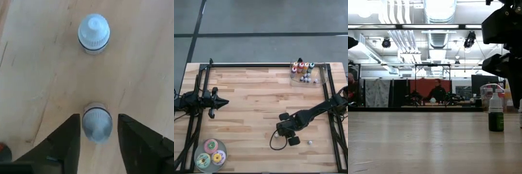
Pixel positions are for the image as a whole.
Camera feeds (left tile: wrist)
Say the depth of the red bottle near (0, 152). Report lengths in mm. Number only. 130
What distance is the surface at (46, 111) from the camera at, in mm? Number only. 137
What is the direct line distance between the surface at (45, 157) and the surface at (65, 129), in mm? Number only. 24
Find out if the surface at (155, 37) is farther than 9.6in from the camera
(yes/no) no
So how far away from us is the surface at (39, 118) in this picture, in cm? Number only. 13.7
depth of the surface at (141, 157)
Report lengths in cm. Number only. 7.6
